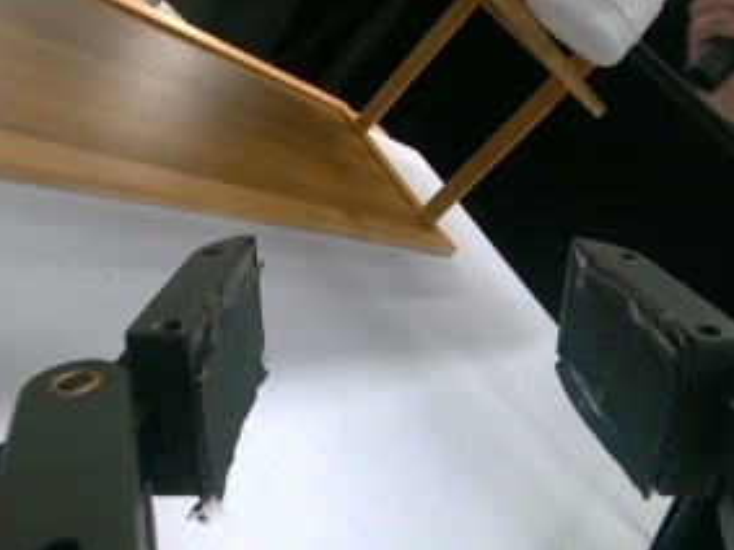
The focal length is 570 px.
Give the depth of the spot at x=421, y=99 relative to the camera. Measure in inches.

64.5in

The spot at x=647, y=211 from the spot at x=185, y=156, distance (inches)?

45.6in

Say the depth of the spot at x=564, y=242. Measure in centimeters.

133.6cm

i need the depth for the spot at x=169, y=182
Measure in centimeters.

29.5cm

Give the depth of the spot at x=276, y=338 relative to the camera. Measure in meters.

0.281m

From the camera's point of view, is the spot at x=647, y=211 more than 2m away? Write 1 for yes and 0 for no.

0

